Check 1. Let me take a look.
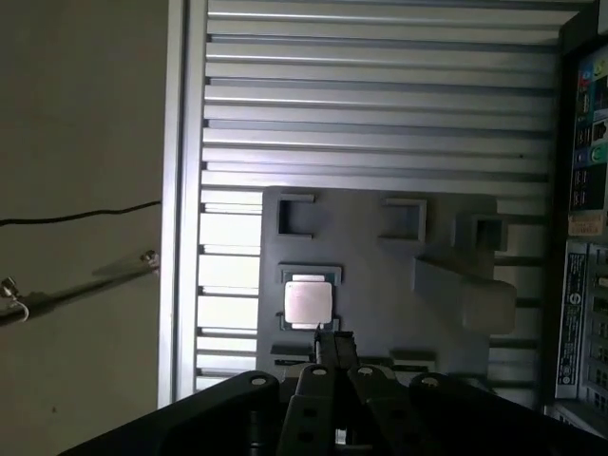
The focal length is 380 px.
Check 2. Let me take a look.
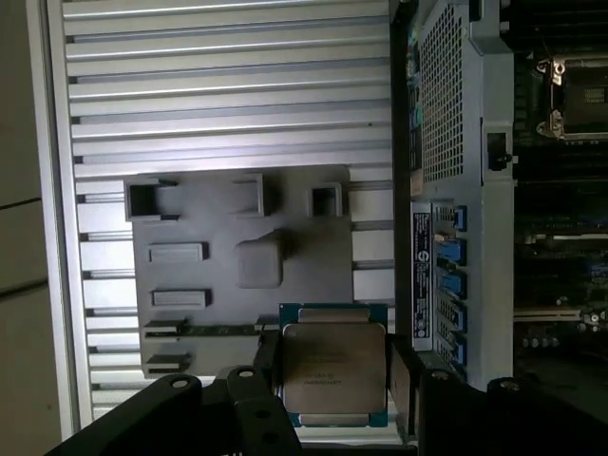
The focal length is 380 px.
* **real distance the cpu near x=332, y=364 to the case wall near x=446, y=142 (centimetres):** 17.0
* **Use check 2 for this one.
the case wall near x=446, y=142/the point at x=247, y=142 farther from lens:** point at x=247, y=142
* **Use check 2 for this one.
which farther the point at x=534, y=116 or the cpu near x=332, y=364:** point at x=534, y=116
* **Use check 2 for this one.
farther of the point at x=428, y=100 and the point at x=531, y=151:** point at x=531, y=151
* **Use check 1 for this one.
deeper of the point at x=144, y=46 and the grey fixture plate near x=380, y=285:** point at x=144, y=46
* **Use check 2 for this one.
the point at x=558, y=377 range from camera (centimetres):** 31.9
